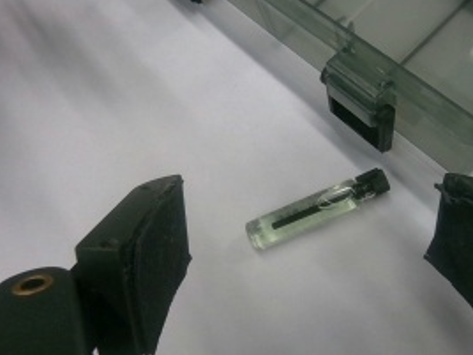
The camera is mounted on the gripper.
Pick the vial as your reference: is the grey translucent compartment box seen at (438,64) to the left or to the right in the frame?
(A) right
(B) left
(A) right
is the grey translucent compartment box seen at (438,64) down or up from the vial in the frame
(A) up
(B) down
(A) up
